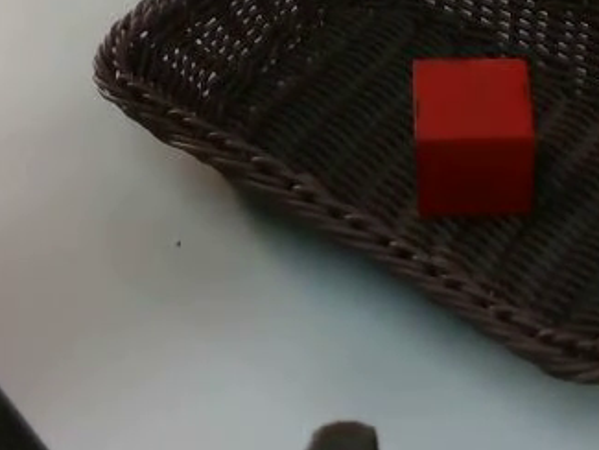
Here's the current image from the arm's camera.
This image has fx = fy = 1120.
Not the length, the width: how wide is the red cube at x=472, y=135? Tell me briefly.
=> About 1.9 inches, judging by the image.
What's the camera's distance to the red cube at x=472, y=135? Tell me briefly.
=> Somewhere near 18.2 inches.
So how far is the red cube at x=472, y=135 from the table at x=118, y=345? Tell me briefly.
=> Around 6.8 inches, point to point.
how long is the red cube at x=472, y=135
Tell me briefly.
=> Maybe 2.7 inches.
